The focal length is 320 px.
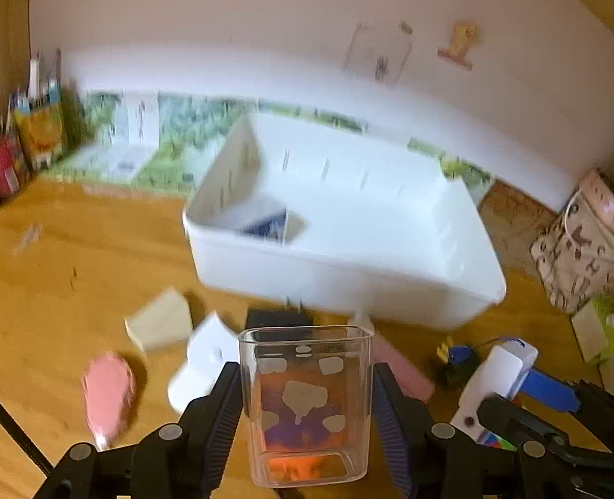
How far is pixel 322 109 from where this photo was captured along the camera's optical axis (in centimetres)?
39.9

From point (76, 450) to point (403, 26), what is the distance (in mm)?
447

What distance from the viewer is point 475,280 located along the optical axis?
32.5 cm

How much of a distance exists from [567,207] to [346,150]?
1.303 feet

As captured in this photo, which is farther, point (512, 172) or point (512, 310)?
point (512, 172)

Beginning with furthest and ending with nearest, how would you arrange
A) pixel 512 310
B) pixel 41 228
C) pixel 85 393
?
pixel 512 310 > pixel 41 228 > pixel 85 393

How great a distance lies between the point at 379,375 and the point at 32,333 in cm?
31.8

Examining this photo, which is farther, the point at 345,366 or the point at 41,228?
the point at 41,228

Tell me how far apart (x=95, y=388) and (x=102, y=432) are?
3.7cm

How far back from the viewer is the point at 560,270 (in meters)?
0.408

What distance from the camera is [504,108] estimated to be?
35.0cm

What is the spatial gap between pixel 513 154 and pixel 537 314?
0.247m

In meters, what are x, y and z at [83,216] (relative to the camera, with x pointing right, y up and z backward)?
(-0.280, 0.051, -0.328)

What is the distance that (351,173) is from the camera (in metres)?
0.453

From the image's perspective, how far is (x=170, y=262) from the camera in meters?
0.313

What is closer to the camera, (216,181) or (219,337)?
(219,337)

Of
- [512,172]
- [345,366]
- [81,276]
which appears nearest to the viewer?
[345,366]

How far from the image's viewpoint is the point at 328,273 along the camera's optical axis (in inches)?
10.29

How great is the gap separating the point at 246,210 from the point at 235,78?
210 millimetres

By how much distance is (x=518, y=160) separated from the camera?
1.308 ft

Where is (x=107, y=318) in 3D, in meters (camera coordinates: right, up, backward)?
(-0.189, -0.059, -0.253)

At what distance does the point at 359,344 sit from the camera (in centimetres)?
10.8

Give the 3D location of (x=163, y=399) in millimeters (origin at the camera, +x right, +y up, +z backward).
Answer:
(-118, -119, -218)
